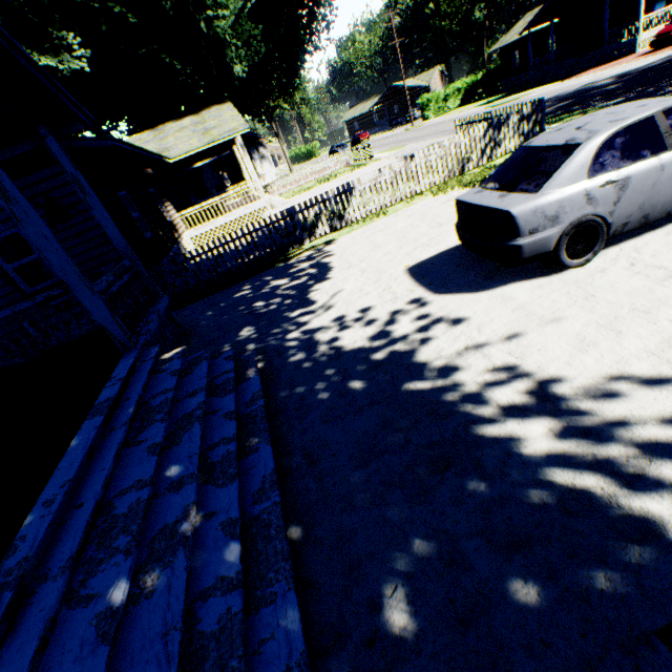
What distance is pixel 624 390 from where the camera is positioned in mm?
2959

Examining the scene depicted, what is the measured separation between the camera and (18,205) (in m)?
4.10

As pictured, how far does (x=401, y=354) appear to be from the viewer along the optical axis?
4500 mm

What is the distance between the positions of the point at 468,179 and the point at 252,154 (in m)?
30.2

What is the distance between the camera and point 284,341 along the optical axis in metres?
6.00

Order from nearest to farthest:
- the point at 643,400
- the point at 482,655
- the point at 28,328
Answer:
the point at 482,655
the point at 643,400
the point at 28,328

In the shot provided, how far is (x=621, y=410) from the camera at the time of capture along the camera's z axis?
9.25ft

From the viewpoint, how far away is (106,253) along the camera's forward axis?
9719mm

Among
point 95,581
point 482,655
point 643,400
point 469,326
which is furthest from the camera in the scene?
point 469,326

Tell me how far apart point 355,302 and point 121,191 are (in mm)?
10082

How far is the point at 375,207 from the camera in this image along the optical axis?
453 inches

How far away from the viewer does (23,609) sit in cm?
204

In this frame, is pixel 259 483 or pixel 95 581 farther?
pixel 259 483

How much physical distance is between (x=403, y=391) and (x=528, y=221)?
279cm

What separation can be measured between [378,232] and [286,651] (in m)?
9.12

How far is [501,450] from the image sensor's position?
2.88 m

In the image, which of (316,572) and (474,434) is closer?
(316,572)

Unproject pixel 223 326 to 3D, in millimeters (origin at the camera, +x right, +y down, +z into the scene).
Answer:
(-2589, -229, 7707)

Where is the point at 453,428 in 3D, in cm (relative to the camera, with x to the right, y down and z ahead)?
(113, 90, 324)

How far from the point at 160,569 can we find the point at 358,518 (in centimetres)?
152

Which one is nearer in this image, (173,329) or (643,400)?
(643,400)

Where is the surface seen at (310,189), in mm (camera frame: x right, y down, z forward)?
(-1906, -10851, 24891)

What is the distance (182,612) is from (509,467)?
2.55 metres
